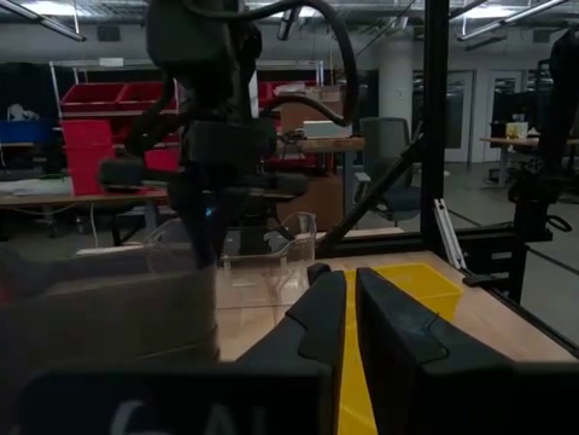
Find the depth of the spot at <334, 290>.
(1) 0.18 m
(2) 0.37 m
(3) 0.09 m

(3)

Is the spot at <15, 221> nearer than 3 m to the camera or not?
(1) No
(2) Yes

(1)

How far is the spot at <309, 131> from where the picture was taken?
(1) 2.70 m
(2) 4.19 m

(1)

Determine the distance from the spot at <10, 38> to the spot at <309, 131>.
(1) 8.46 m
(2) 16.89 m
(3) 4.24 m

(3)

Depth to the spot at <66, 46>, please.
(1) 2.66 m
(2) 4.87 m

(2)

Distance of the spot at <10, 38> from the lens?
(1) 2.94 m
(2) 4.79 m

(2)

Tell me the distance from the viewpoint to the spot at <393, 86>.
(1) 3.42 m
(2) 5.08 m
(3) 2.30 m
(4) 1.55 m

(2)

